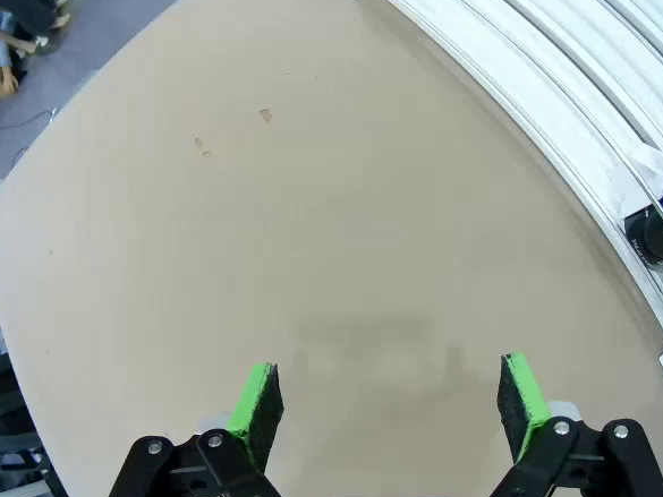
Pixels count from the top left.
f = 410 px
The spot at pixel (50,219) and the spot at pixel (431,76): which of them is farther from the lens?
the spot at pixel (50,219)
Given 470 millimetres, is the table seen at (305,194) nearer the camera than that? Reply YES or NO.
YES
Guess how far the spot at pixel (278,240) is from the lens. Spell it out.
two hundred seventy-three millimetres
